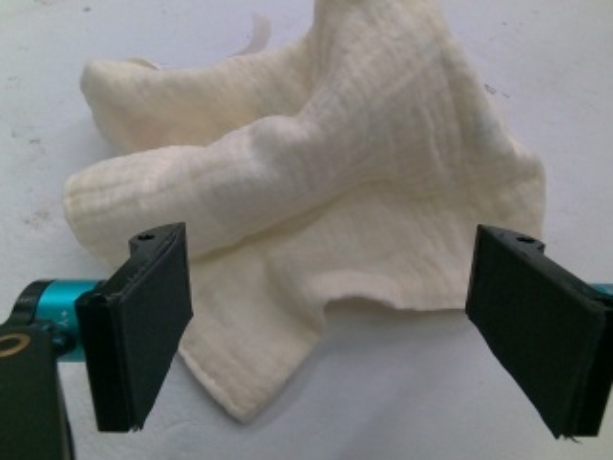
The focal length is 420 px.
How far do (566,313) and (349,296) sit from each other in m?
0.089

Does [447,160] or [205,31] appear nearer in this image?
[447,160]

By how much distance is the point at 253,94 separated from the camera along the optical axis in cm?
16.9

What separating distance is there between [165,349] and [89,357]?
1.8cm

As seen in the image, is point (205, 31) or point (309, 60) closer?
point (309, 60)

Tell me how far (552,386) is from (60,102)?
26.3cm

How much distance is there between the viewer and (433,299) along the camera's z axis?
15.9 centimetres

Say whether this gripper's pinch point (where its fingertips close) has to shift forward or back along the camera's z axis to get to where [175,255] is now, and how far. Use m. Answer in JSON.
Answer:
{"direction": "back", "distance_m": 0.025}

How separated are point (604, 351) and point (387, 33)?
9.9 centimetres

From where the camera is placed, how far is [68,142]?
0.696ft

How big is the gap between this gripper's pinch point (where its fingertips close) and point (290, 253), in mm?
53

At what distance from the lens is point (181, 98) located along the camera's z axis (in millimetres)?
170

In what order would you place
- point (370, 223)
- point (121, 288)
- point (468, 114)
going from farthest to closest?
point (370, 223) → point (468, 114) → point (121, 288)

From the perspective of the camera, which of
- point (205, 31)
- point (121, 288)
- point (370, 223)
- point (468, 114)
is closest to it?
point (121, 288)

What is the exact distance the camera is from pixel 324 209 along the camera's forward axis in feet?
0.537

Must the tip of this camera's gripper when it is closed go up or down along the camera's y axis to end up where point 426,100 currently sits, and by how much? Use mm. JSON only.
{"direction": "up", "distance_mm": 48}

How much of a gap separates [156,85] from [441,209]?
0.125 metres

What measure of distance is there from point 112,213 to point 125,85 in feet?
0.202

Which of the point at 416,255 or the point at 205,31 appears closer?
the point at 416,255

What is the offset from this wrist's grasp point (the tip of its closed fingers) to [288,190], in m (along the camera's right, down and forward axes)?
(-0.011, -0.021, 0.026)

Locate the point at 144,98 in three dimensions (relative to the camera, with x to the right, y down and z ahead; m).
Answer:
(-0.068, -0.055, 0.171)

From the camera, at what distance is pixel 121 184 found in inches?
5.70

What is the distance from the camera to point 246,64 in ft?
0.546

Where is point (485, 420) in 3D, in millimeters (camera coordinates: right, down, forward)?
(60, 64, 140)

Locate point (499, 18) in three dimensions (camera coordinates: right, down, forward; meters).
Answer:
(0.138, -0.152, 0.303)

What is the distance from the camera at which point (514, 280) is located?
0.285 feet

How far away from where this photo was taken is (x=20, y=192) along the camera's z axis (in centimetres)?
19.1
